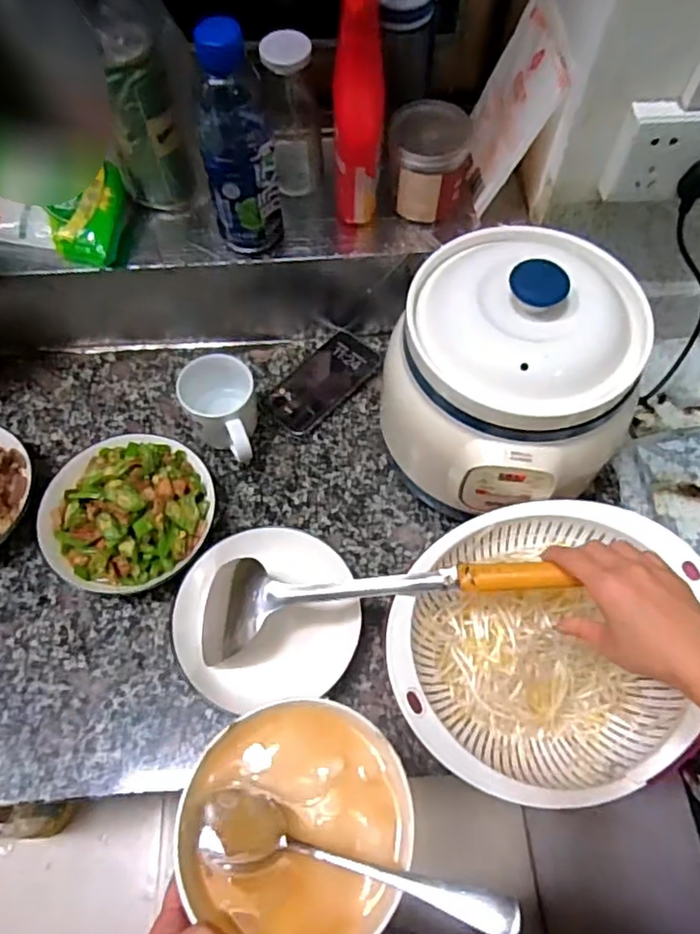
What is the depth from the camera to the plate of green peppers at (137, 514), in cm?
64.9
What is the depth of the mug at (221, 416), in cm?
68.5
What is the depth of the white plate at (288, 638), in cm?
60.4
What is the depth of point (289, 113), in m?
0.634
